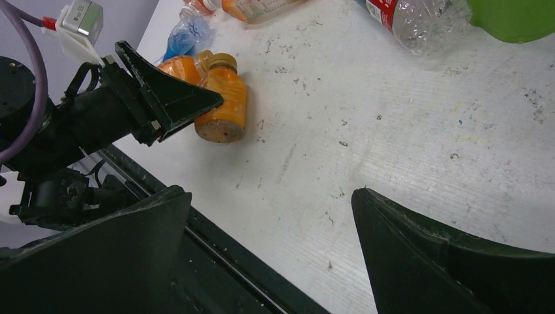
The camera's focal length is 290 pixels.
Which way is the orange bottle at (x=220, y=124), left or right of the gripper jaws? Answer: Left.
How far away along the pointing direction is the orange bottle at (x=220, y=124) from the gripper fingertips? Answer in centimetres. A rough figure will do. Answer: 18 cm.
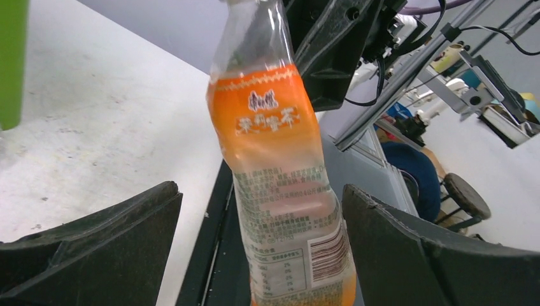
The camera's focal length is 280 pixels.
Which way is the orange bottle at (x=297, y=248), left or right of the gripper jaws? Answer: Right.
